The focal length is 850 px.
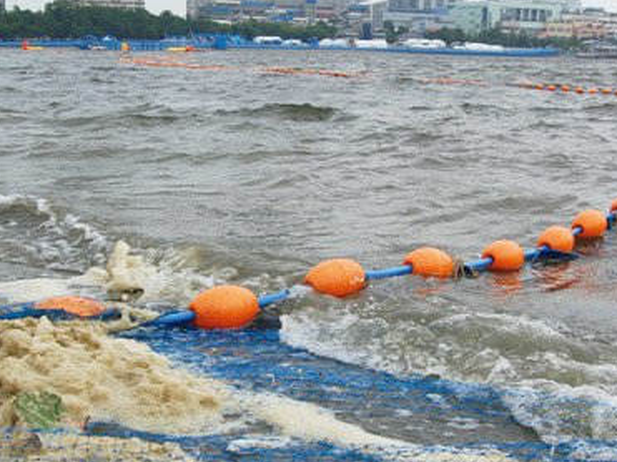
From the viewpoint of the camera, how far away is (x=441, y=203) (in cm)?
948

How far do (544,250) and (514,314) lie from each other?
73.8 inches

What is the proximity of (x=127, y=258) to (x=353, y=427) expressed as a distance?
3.34 metres

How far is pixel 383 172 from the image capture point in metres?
11.6

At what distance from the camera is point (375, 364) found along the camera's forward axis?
15.3 feet

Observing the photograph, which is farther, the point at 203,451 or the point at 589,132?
the point at 589,132

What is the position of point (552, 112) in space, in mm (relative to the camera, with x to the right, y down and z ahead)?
(6640, -3229, 22979)

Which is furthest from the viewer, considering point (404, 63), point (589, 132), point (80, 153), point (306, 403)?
point (404, 63)

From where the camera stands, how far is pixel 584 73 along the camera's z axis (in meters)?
52.2

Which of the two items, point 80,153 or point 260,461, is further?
point 80,153

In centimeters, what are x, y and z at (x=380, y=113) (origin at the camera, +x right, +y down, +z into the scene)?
(174, -285, 2057)

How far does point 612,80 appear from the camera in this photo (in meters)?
43.4

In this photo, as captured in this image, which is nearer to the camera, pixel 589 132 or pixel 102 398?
pixel 102 398

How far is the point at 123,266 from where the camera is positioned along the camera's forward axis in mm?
6338

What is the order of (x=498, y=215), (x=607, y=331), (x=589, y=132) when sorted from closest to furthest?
(x=607, y=331), (x=498, y=215), (x=589, y=132)

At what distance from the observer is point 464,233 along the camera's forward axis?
26.6 feet

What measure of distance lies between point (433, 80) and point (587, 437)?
34.8m

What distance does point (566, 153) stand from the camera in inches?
561

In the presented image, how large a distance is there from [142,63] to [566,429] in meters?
48.8

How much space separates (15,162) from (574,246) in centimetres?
800

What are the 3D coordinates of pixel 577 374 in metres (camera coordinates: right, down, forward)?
(1.42, 0.76, 4.45)

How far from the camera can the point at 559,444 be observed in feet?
12.0

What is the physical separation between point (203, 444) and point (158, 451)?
0.83 feet
